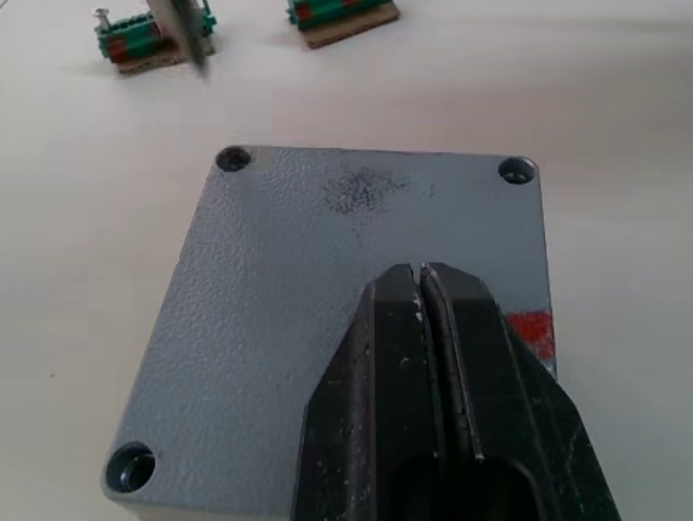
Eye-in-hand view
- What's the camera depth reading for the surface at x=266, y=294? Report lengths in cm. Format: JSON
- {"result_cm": 10.8}
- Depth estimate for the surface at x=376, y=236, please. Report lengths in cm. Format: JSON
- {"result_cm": 11.3}
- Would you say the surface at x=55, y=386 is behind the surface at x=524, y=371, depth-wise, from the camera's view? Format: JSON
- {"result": true}
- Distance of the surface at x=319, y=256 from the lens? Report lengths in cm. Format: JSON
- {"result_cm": 11.2}
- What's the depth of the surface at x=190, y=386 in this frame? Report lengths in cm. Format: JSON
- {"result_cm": 9.8}
